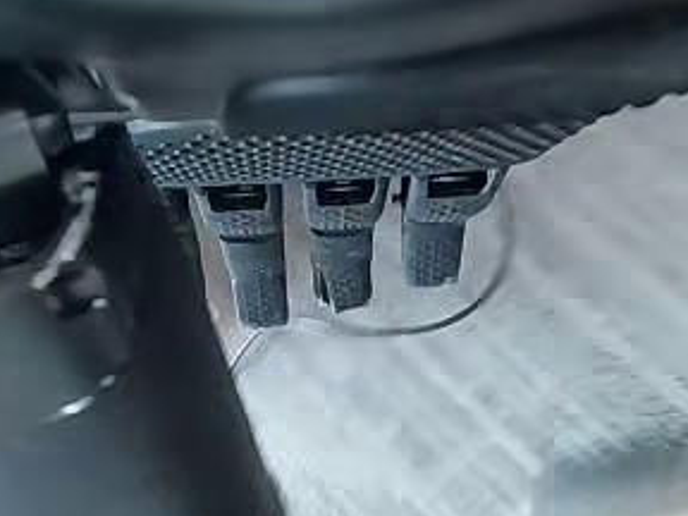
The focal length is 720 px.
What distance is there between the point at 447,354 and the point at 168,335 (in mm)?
624

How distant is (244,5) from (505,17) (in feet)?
0.06

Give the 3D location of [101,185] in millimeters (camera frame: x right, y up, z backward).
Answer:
(-21, 6, -62)

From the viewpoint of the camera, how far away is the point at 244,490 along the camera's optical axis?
0.256 feet

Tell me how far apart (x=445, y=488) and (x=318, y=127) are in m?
0.64

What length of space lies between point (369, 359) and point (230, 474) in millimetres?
630

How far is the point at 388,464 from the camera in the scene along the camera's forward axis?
2.219 ft

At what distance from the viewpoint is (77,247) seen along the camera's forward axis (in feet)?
0.19

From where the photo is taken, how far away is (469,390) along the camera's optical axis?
665 millimetres

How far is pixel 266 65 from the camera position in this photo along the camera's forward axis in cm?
5.7

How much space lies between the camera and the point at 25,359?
59 mm

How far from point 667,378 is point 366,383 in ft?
0.82

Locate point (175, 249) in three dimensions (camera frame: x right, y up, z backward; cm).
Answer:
(-1.7, 0.1, -7.3)

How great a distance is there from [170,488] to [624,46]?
5.5 cm

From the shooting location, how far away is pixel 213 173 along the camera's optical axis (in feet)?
0.27

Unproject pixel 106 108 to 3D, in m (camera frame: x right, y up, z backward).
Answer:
(-0.020, 0.012, -0.061)

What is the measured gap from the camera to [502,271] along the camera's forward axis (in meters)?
0.68

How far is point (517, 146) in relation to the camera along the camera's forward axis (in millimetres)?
85
